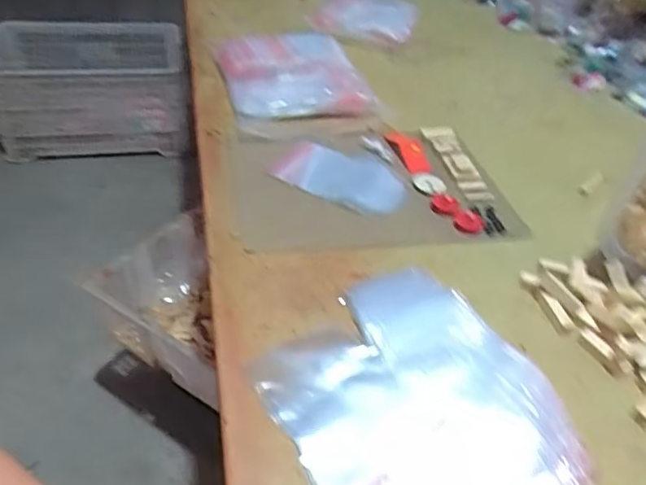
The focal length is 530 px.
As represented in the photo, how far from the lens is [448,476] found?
314 millimetres

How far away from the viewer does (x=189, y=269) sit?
3.775 feet

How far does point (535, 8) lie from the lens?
1060mm

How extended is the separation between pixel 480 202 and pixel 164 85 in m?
1.705

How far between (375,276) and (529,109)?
42.9 centimetres

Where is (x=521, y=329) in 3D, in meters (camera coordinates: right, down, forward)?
(0.163, 0.071, 0.433)

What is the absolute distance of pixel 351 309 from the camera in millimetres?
427

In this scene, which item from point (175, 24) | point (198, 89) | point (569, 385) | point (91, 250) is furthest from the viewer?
point (175, 24)

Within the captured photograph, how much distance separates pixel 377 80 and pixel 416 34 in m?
0.243

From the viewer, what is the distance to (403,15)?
3.461ft

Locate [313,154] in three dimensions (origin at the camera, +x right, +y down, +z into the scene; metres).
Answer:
(-0.011, -0.101, 0.600)

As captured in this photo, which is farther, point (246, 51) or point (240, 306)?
point (246, 51)

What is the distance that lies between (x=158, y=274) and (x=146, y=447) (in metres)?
0.365

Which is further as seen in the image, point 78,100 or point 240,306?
point 78,100

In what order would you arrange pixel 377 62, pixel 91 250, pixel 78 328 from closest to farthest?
pixel 377 62
pixel 78 328
pixel 91 250

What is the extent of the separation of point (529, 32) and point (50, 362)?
1.259 meters

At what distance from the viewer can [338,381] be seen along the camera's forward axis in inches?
14.53

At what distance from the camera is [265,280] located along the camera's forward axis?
44.7 cm

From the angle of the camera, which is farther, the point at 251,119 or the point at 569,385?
the point at 251,119

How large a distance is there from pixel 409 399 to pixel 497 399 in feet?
0.198

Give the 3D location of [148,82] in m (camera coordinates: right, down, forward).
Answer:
(-0.657, -0.602, 1.978)

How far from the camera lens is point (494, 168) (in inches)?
27.22

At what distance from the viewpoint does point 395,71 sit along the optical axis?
0.846 m
